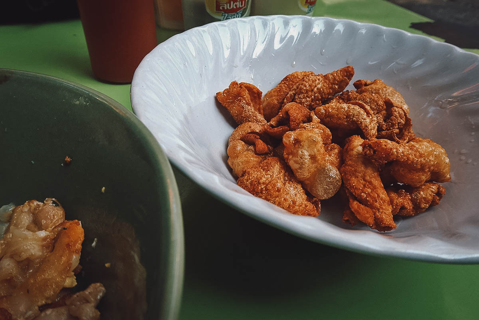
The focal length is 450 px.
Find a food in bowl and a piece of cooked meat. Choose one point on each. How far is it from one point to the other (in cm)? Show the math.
Food in bowl: pixel (333, 148), depth ~ 25.0 cm
Piece of cooked meat: pixel (365, 187), depth ~ 22.5 cm
Difference in the image plane ~ 2.3 cm
Depth difference = 25.0 - 22.5 = 2.5 cm
Total distance = sqrt(difference in the image plane**2 + depth difference**2) = sqrt(2.3**2 + 2.5**2) = 3.4 cm
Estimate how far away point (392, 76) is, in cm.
32.5
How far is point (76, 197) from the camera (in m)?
0.20
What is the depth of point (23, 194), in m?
0.21
